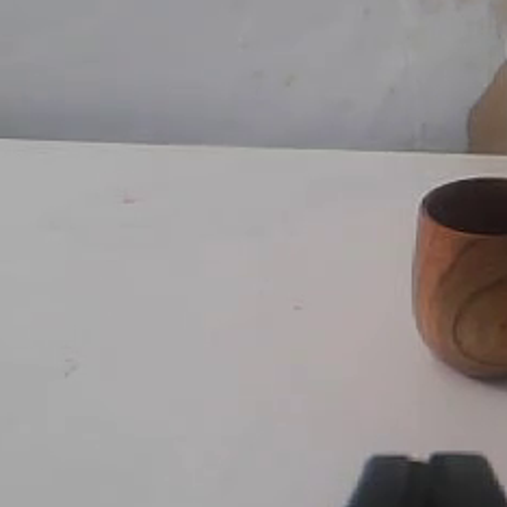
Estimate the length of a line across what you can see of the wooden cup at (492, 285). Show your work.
Real size ≈ 9.4 cm
Edge pixels: (492, 178), (492, 378)
Apparent size = 378 - 178 = 200 px
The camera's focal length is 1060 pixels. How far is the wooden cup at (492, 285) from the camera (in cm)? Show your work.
Depth = focal length · real size / apparent size = 1060 · 9.4 / 200 = 49.8 cm
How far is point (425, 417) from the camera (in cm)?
47.1
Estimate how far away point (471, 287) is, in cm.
46.3
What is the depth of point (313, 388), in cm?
49.3
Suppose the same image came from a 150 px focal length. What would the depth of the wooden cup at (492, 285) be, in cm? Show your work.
Depth = focal length · real size / apparent size = 150 · 9.4 / 200 = 7.0 cm
